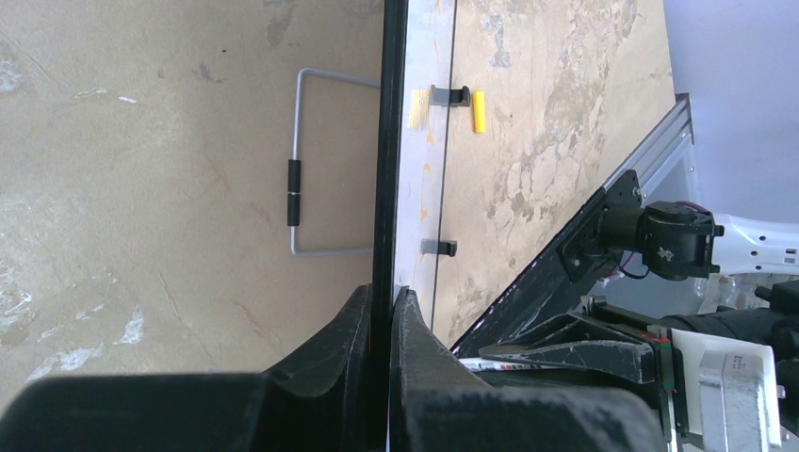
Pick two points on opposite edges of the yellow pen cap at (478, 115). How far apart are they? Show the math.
Actual size: about 4.3 cm
Opposite edges: (477, 90), (480, 133)
Size in pixels = sqrt((480 - 477)^2 + (133 - 90)^2) = 43 px
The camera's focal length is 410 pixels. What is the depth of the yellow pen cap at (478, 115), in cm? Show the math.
Distance = focal length * actual size / size in pixels = 410 * 4.3 / 43 = 41.0 cm
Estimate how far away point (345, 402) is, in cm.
6.5
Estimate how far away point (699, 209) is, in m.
0.498
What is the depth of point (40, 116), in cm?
24.0
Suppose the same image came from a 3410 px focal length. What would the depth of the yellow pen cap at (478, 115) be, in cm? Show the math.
Distance = focal length * actual size / size in pixels = 3410 * 4.3 / 43 = 341.0 cm
